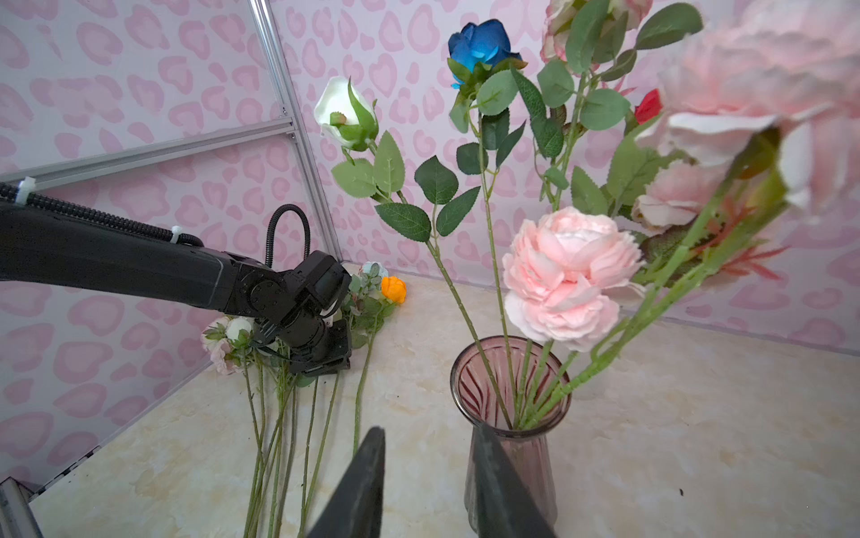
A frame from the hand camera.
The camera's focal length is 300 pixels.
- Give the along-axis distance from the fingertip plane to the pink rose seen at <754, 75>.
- 1.7 inches
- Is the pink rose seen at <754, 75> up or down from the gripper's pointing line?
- up
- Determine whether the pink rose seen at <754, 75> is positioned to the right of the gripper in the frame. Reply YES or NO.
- YES
